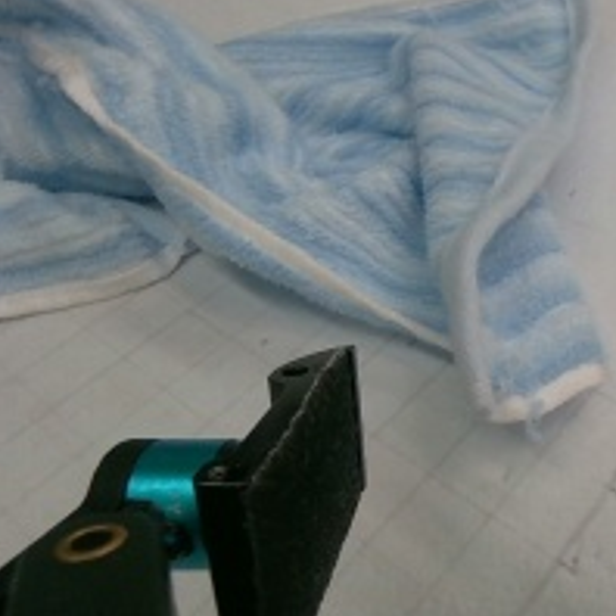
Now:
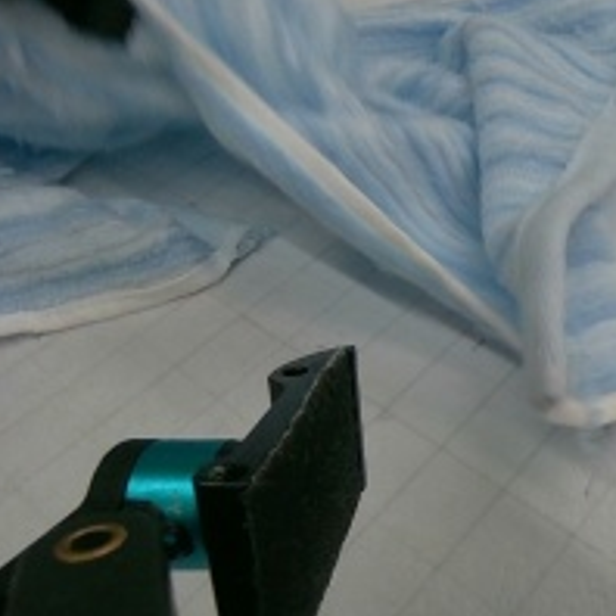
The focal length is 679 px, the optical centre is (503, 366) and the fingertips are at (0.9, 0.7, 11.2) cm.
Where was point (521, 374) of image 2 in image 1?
[452, 370]
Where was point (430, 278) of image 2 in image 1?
[368, 280]
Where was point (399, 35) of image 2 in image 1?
[350, 46]
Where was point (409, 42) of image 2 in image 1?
[359, 52]
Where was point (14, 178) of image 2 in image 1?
out of view
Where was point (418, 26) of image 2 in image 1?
[369, 38]
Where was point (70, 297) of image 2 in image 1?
[21, 287]
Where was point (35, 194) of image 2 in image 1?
out of view
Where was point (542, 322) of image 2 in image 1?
[475, 323]
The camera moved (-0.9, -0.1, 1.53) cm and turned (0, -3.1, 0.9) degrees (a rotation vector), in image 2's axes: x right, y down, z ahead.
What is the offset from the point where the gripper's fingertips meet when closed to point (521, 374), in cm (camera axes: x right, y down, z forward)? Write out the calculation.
Same point in image 1: (452, 370)
Lens distortion: small
Corrected for the turn = (452, 370) rotated by (0, 3.1, -0.9) degrees = (489, 371)
Parallax in x = 489 − 521 = -32 px
Pixels from centre = 489 − 503 = -14 px
Depth = (focal length × move right − pixels from centre × move ahead) / parallax = (679 × (-0.9) − (-14) × 1.53) / (-32) = (-611.1 − (-21.42)) / (-32) = -589.68 / (-32) = 18.4 cm
Right of the camera = (x − centre x) × depth / focal length = (521 − 503) × 18.4 / 679 = 0.5 cm
Down from the camera = (y − centre y) × depth / focal length = (374 − 366) × 18.4 / 679 = 0.2 cm
Offset = (right, down, depth) − fingertips = (0.5, 0.2, 18.4) − (0.9, 0.7, 11.2) = (-0.4, -0.5, 7.2) cm
Between the fingers? no
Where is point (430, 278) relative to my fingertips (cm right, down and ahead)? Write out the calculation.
Same point in image 1: (368, 280)
Lens distortion: small
Corrected for the turn = (368, 280) rotated by (0, 3.1, -0.9) degrees = (405, 283)
Parallax in x = 405 − 430 = -25 px
Pixels from centre = 405 − 503 = -98 px
Depth = (focal length × move right − pixels from centre × move ahead) / parallax = (679 × (-0.9) − (-98) × 1.53) / (-25) = (-611.1 − (-149.94)) / (-25) = -461.16 / (-25) = 18.4 cm
Right of the camera = (x − centre x) × depth / focal length = (430 − 503) × 18.4 / 679 = -2.0 cm
Down from the camera = (y − centre y) × depth / focal length = (278 − 366) × 18.4 / 679 = -2.4 cm
Offset = (right, down, depth) − fingertips = (-2.0, -2.4, 18.4) − (0.9, 0.7, 11.2) = (-2.9, -3.1, 7.2) cm
Between the fingers? no
